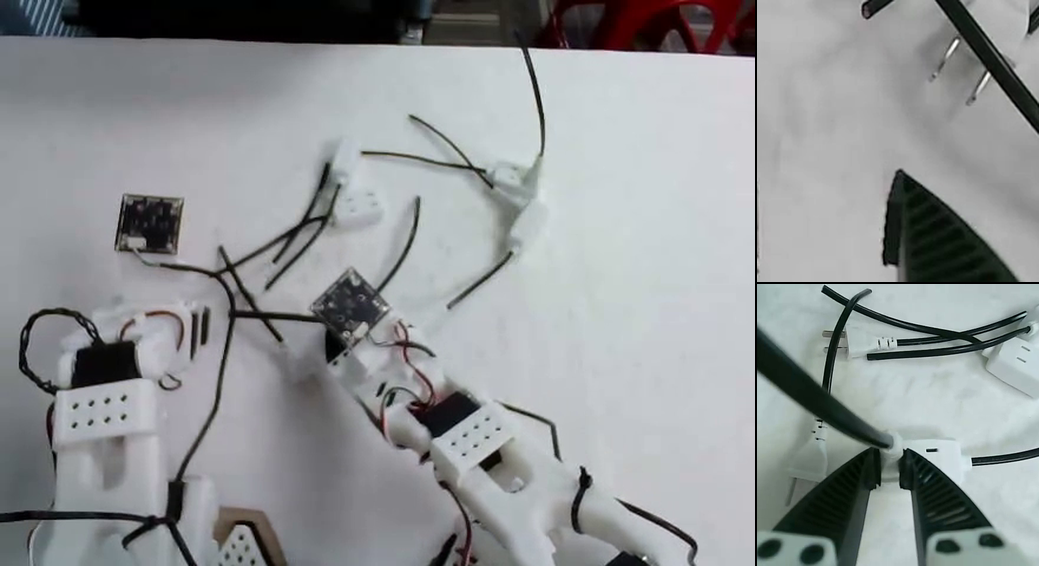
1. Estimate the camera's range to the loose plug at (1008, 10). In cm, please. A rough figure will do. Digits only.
17
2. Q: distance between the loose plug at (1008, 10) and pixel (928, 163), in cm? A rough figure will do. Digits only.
5
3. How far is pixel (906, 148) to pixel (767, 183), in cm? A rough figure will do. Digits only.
4
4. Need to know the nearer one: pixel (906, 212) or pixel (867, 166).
pixel (906, 212)
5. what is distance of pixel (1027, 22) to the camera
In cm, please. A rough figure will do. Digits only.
17
